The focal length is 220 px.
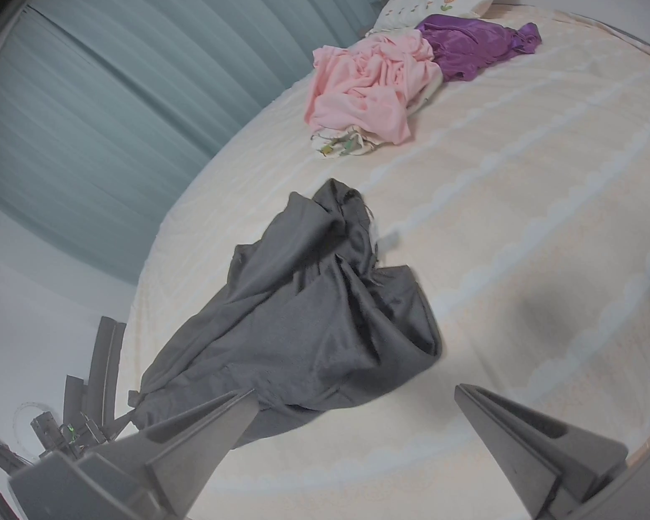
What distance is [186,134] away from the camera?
48.18 inches

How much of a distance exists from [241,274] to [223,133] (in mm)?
1469

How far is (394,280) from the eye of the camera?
0.154 m

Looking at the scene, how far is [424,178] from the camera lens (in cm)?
19.2

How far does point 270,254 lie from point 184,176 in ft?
5.406

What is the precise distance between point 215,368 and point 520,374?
292mm

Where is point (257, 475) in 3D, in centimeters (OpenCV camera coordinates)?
(-7.0, 19.5, 14.0)

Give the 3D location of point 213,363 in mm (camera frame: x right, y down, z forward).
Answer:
(-140, 122, 233)

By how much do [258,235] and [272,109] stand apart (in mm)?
812

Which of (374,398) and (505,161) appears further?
(505,161)

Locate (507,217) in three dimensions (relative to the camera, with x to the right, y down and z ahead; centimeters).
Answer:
(13.5, -3.6, 12.8)

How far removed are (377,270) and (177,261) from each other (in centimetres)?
60.9

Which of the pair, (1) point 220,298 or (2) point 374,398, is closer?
(2) point 374,398

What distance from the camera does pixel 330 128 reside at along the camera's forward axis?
0.285 meters

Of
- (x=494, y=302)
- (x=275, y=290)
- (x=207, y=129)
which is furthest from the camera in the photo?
(x=207, y=129)

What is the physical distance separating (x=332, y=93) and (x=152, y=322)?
0.679 meters

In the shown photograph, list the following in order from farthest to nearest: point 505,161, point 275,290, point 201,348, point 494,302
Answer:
point 201,348, point 275,290, point 505,161, point 494,302

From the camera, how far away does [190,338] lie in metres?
0.288

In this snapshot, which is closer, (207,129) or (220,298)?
(220,298)

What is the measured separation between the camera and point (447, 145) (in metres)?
0.195

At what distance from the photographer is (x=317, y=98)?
29.7cm

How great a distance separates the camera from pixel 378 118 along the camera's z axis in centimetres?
21.3

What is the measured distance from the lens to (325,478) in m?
0.113
